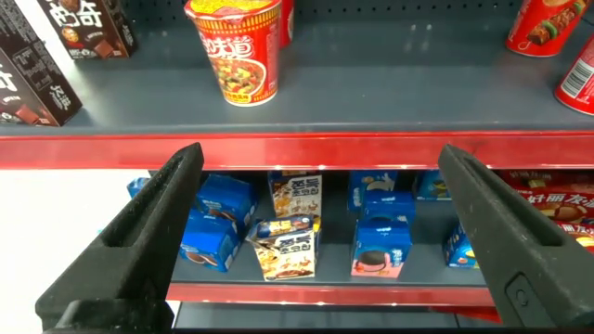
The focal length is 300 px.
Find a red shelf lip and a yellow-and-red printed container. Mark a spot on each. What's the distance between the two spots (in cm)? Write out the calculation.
Red shelf lip: pixel (508, 148), depth ≈ 32.3 cm
Yellow-and-red printed container: pixel (236, 23), depth ≈ 27.1 cm
Offset in the image plane ≈ 30.1 cm
Depth offset = 32.3 - 27.1 = 5.2 cm
Distance = √(offset in the image plane² + depth offset²) = √(30.1² + 5.2²) = 30.5 cm
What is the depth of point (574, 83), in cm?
32.3
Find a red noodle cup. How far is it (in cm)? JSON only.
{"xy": [574, 92], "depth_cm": 32.4}
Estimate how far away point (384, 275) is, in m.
0.636
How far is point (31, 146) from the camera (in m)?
0.347
